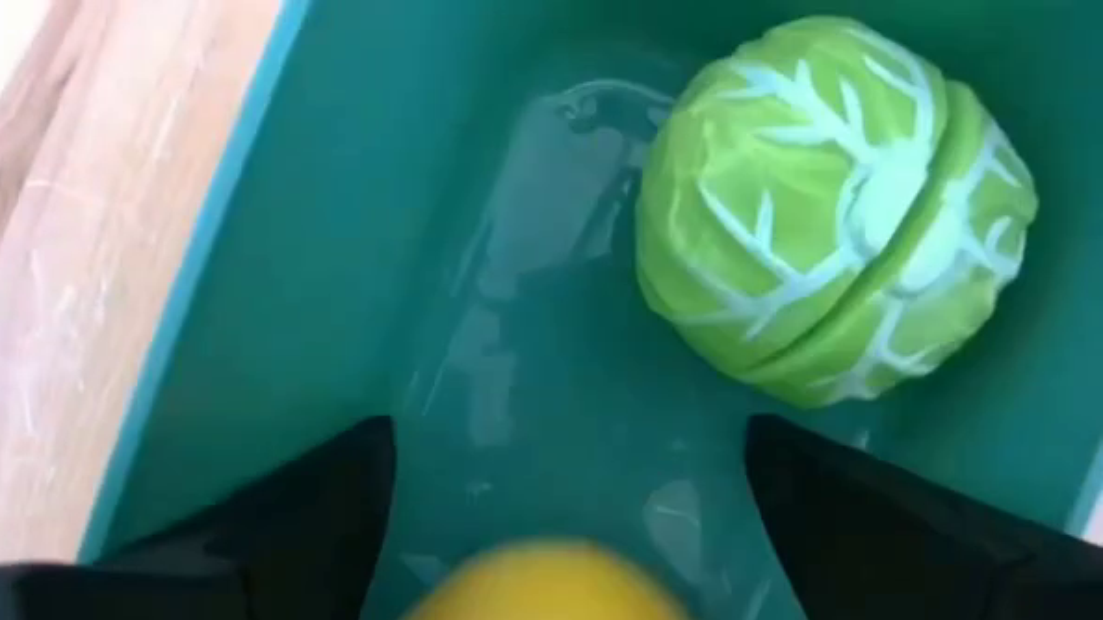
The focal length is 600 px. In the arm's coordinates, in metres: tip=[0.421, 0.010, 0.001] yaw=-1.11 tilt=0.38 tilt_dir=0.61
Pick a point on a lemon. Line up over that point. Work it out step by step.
Lemon: pixel (535, 604)
Going straight down, the gripper lands at: (569, 435)
Error right in the picture ≈ -0.006 m
Error up in the picture ≈ -0.018 m
Picture right, in the arm's axes = (cos(yaw), sin(yaw)) = (cos(-1.11), sin(-1.11)) = (0.445, -0.896)
Picture up, in the arm's axes = (-sin(yaw), cos(yaw)) = (0.896, 0.445)
Move = error right × picture right + error up × picture up = -0.006 × (0.445, -0.896) + (-0.018) × (0.896, 0.445) = (-0.019, -0.003) m
Target = tip + move = (0.421, 0.010) + (-0.019, -0.003) = (0.402, 0.007) m
Distance to move = √((-0.019)² + (-0.003)²) = 0.019 m
Lined up before moving (within 0.02 m)? 0.019 < 0.02, so yes
